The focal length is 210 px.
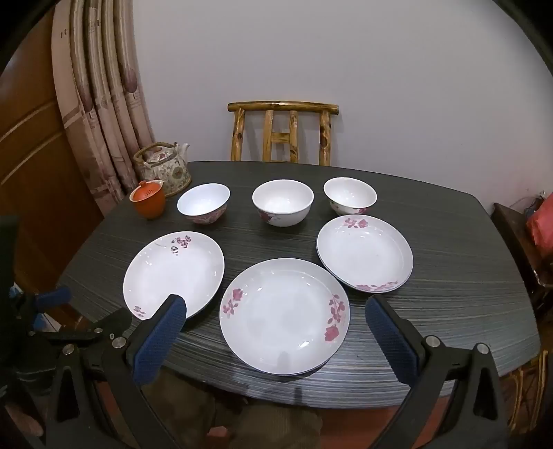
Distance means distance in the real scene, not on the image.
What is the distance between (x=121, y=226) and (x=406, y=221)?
699 millimetres

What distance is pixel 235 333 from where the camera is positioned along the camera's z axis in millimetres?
252

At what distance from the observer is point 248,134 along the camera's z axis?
2.656 feet

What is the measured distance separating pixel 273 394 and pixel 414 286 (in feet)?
0.91

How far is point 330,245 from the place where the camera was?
36.4 cm

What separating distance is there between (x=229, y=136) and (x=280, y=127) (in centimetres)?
22.9

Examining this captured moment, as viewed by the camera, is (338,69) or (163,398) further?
(338,69)

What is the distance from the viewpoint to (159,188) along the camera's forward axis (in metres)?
0.43

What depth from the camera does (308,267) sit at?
313 mm

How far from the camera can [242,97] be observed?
690 mm

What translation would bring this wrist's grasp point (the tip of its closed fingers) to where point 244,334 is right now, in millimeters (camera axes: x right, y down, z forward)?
(-43, 96, 129)

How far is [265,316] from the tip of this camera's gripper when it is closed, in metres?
0.17

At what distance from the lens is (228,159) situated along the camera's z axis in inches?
35.58

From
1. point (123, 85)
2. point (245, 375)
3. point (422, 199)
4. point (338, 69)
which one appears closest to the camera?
point (245, 375)

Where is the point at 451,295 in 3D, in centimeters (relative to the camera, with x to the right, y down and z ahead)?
(31.3, 10.9, 27.3)

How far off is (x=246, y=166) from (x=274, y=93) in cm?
32.1

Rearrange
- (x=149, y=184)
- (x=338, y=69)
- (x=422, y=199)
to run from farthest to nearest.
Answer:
(x=338, y=69), (x=422, y=199), (x=149, y=184)

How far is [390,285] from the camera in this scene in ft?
0.95

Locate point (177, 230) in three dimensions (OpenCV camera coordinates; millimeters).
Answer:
(-213, -9, 427)

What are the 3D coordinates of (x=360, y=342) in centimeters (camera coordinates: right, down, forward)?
(11.4, 14.7, 24.7)

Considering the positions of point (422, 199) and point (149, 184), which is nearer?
point (149, 184)

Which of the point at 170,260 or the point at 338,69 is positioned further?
the point at 338,69

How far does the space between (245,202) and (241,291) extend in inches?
9.54

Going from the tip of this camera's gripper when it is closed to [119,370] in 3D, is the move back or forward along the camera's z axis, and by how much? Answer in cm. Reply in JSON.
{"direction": "back", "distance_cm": 8.2}

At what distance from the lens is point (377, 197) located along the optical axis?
48.7cm

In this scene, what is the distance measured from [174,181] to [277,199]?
0.29 meters

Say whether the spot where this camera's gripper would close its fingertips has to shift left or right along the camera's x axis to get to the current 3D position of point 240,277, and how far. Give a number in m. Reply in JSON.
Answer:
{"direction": "left", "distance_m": 0.053}
